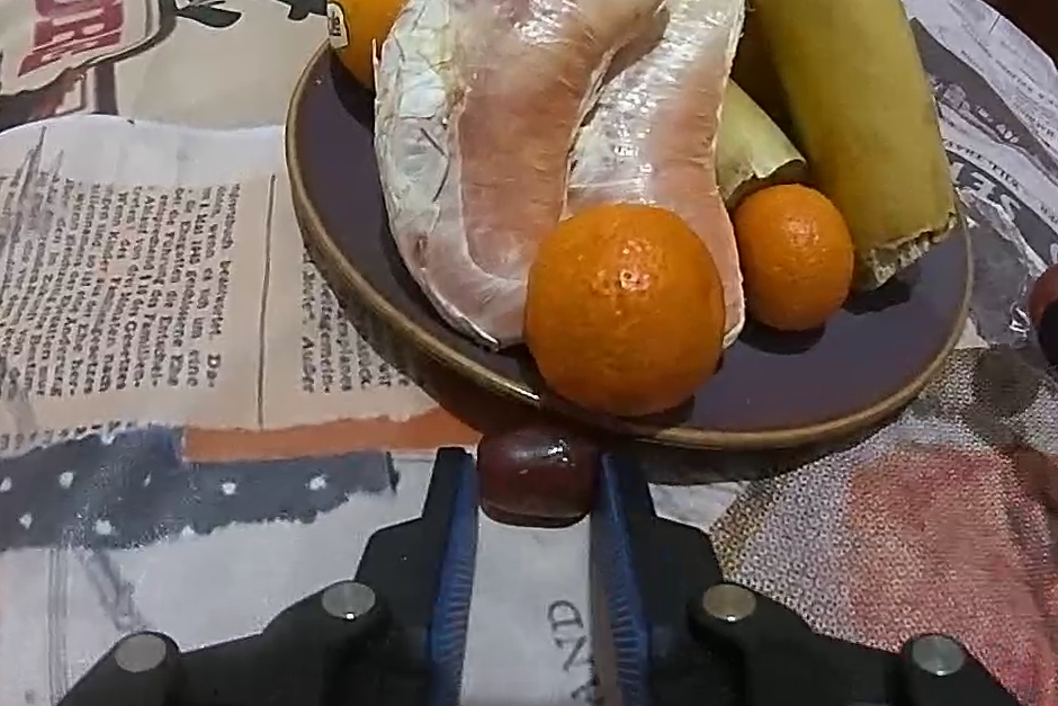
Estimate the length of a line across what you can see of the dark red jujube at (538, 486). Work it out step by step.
Actual size ≈ 1.9 cm
Edge pixels: (536, 525), (542, 423)
Size in pixels = √((542 − 536)² + (525 − 423)²) = 102 px
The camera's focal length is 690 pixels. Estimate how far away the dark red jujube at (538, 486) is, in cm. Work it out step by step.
Depth = focal length × actual size ÷ size in pixels = 690 × 1.9 ÷ 102 = 12.9 cm
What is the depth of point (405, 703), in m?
0.066
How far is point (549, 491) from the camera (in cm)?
11.8
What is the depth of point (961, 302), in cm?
15.8
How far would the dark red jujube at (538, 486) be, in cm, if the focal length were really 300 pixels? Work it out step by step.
Depth = focal length × actual size ÷ size in pixels = 300 × 1.9 ÷ 102 = 5.6 cm
